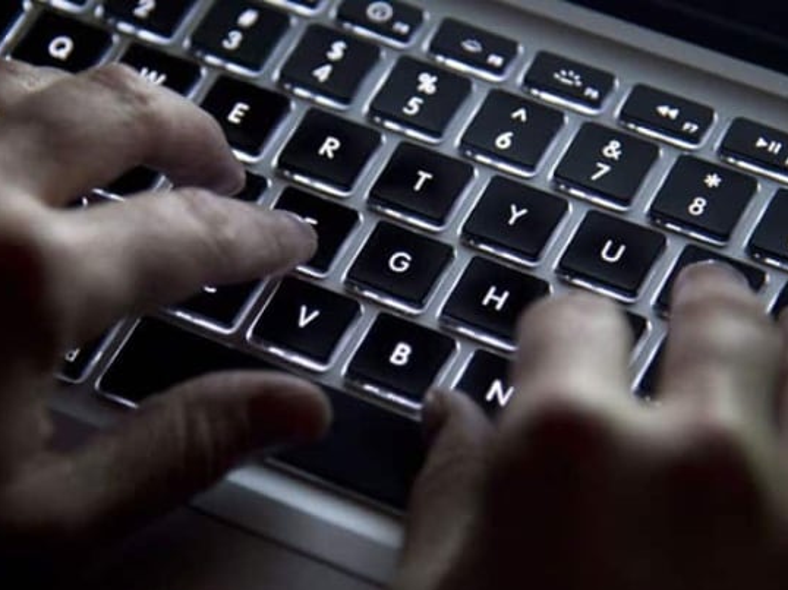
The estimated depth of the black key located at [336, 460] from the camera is 47 cm.
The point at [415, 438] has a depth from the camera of 47 cm.
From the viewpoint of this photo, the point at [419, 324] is 48 cm away.
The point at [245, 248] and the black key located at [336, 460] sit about 4 cm from each other.
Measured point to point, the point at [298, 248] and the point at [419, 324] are 3 cm apart.
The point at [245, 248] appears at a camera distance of 47 cm.
